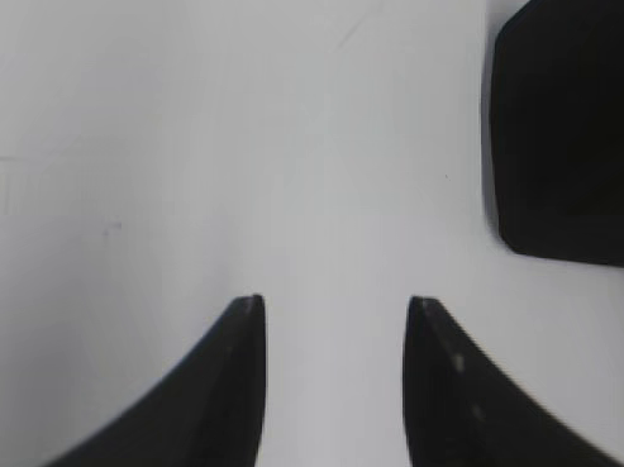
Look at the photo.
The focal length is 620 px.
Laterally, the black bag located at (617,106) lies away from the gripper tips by 12 cm right.
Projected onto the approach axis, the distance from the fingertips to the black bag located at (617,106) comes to 15 cm.
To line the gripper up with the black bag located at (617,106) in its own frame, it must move 1 cm up.
